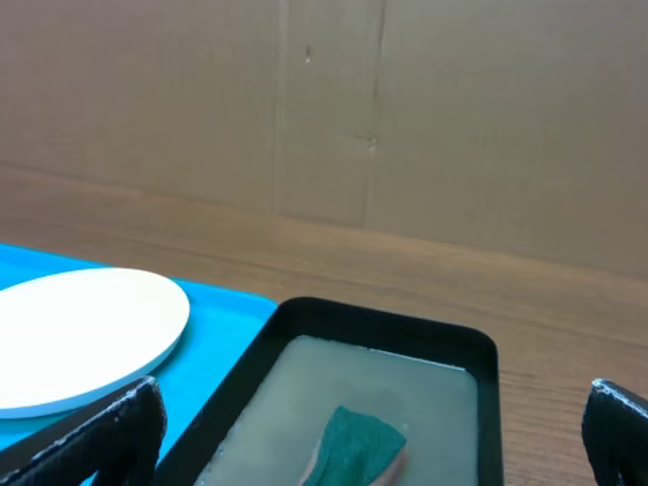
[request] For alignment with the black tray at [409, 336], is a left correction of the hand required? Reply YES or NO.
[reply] NO
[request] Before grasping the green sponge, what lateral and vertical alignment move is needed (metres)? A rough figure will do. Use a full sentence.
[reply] Aiming the tool tip at the green sponge without moving forward requires 0.01 metres to the left and 0.18 metres down.
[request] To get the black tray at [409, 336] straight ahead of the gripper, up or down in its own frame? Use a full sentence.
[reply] To aim directly at the black tray at [409, 336], the end effector must shift, in its own frame, down.
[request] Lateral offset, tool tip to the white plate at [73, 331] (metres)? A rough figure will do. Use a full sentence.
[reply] Compared with the fingertips, the white plate sits off to the side by 0.26 metres to the left.
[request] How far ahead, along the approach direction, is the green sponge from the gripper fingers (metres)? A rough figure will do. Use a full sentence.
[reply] Measured along the approach axis, the fingertips are short of the green sponge by 0.14 metres.
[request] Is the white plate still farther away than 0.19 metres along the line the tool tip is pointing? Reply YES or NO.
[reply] YES
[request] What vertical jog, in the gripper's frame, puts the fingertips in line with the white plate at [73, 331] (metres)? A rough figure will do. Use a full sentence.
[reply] The gripper's vertical error to the white plate at [73, 331], expressed in its own frame, is 0.16 metres down.
